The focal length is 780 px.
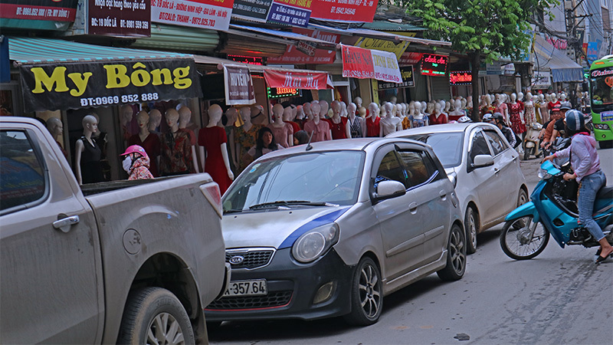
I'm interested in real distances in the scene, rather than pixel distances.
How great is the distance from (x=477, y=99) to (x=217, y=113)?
13846 mm

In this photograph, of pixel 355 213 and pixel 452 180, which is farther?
pixel 452 180

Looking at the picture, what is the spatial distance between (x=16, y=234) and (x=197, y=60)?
7.82 metres

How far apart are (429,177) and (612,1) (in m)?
70.9

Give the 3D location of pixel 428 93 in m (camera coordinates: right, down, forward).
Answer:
(4.36, -2.83, 27.84)

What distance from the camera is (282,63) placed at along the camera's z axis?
57.3 feet

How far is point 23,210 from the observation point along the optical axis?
3.54 meters

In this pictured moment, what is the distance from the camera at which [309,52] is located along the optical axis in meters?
16.3

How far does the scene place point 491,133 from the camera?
11.9 meters

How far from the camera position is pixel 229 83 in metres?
11.4

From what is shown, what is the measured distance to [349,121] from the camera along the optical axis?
1798 cm

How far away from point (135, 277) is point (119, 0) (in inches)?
294

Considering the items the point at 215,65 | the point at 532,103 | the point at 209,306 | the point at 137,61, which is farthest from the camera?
the point at 532,103

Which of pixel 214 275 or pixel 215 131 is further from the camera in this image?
pixel 215 131

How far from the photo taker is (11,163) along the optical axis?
369 cm

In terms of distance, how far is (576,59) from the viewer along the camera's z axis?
174ft

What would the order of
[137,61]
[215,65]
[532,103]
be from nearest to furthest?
[137,61]
[215,65]
[532,103]

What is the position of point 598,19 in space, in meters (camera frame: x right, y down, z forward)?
(22.98, -12.05, 61.56)

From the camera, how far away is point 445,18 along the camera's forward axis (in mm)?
23938

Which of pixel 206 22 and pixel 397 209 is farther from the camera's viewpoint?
pixel 206 22

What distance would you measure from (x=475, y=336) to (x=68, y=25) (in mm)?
7404

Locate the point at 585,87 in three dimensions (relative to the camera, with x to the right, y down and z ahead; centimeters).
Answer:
(1972, -600, 5531)

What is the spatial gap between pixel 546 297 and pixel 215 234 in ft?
12.0
